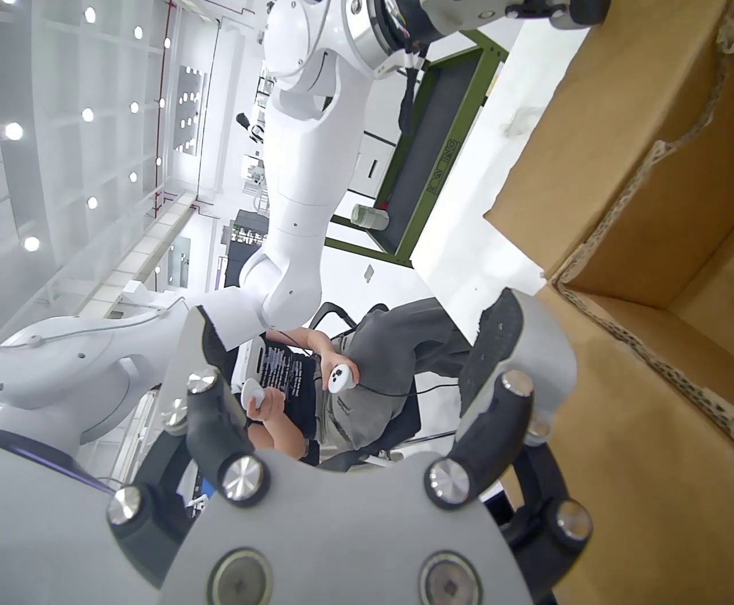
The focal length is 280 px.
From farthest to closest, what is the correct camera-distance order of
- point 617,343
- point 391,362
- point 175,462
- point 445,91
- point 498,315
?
point 445,91, point 391,362, point 617,343, point 498,315, point 175,462

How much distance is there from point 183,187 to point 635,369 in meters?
6.922

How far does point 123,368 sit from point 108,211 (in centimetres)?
569.7

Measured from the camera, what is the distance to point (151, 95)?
15.037 feet

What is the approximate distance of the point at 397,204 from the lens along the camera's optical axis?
1.102 m

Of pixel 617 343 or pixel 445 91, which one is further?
pixel 445 91

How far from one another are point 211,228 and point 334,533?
21.328ft

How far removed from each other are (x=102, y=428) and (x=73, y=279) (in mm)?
5242

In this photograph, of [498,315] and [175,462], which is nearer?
[175,462]

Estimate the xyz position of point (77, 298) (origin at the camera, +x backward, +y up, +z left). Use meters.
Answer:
(-3.797, -0.125, 4.044)

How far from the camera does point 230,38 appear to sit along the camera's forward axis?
4.456 meters

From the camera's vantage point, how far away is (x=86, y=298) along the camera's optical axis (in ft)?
12.485

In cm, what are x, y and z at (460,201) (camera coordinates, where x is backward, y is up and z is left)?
(-48.9, 16.0, -19.1)

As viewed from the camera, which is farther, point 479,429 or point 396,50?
point 396,50

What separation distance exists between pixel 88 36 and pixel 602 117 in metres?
5.592

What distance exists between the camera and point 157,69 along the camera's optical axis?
4.532 meters

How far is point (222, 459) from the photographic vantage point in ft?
0.197

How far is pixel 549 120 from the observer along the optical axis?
179mm

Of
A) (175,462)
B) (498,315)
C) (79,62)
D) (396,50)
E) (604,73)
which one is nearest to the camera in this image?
(175,462)

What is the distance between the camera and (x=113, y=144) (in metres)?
4.072

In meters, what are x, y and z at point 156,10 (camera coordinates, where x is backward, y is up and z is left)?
(-4.038, 4.640, 3.254)

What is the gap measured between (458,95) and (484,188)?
1.917ft

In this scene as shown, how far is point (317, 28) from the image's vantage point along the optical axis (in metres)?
0.208
